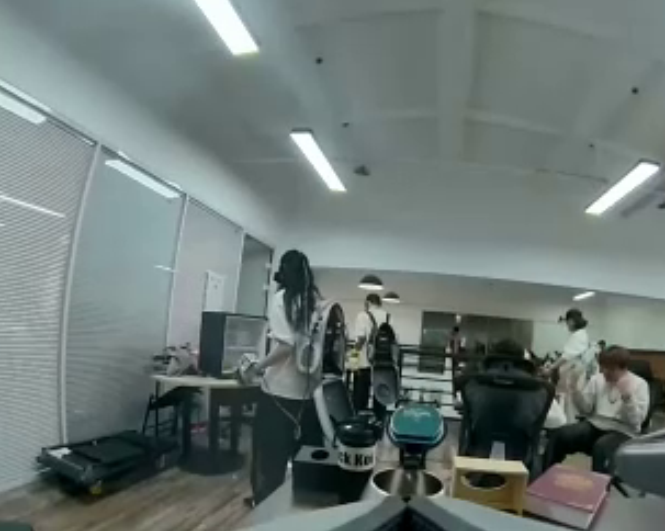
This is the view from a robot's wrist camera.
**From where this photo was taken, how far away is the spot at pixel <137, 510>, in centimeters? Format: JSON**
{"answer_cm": 159.1}

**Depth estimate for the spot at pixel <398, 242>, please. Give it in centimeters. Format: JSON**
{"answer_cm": 486.7}

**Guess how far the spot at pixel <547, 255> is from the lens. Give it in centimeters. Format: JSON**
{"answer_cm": 414.0}

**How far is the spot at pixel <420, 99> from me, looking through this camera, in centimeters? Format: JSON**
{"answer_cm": 362.3}

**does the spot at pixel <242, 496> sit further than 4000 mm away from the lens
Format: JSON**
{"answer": false}

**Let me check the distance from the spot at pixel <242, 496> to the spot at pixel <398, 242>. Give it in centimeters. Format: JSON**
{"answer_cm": 385.9}

